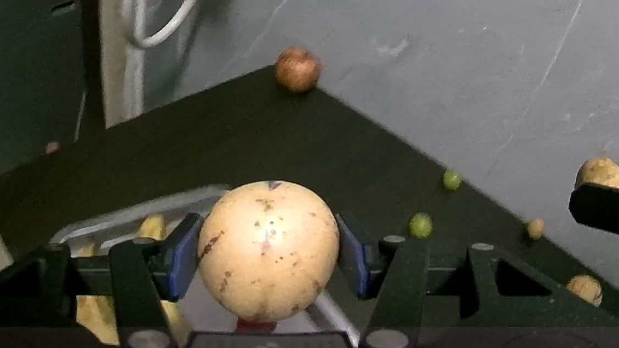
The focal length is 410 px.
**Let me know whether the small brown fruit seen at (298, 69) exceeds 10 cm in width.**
No

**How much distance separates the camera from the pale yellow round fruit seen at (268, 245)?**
12.4 cm

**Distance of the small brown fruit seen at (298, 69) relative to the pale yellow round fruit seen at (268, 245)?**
44.5 cm

